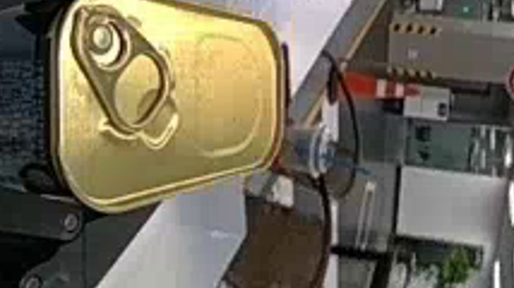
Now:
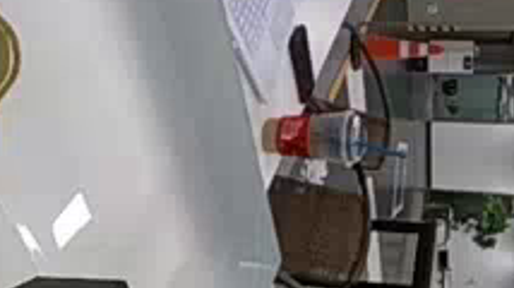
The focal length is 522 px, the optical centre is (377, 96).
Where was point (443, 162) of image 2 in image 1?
[410, 207]
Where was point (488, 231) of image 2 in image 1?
[449, 280]
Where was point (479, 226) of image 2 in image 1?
[440, 275]
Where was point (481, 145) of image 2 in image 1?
[449, 193]
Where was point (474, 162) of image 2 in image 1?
[441, 209]
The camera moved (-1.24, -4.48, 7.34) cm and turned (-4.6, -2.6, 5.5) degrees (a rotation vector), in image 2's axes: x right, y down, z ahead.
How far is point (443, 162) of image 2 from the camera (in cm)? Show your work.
Match in image 1: (410, 207)
Lens distortion: small
With the camera's turn undone = (410, 207) rotated by (4.6, 2.6, -5.5) degrees = (442, 160)
Disparity in y = 160 - 162 = -2 px, too small to triangulate
Estimated depth: about 1062.6 cm
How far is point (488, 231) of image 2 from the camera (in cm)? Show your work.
Match in image 1: (449, 280)
Lens distortion: small
With the camera's turn undone = (449, 280) rotated by (4.6, 2.6, -5.5) degrees = (486, 227)
Disparity in y = 227 - 231 = -4 px, too small to triangulate
Estimated depth: about 1076.2 cm
